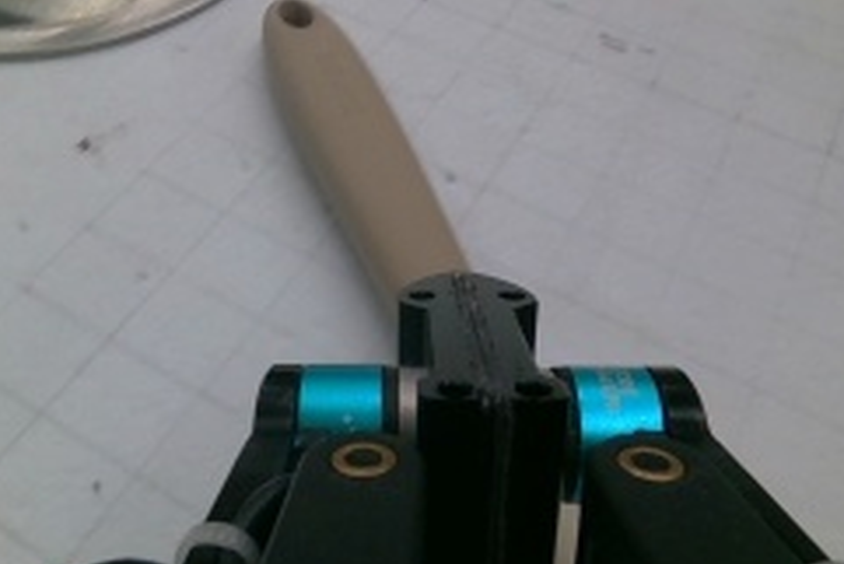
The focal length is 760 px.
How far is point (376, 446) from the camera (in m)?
0.070
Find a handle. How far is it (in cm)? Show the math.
Position in the image: (341, 120)
Edges: (312, 169), (397, 120)
Apparent size = √((397 - 312)² + (169 - 120)²) = 98 px
Real size ≈ 2.3 cm
Distance from the camera = focal length · real size / apparent size = 760 · 2.3 / 98 = 17.8 cm
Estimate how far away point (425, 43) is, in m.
0.214
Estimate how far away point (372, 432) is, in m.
0.077
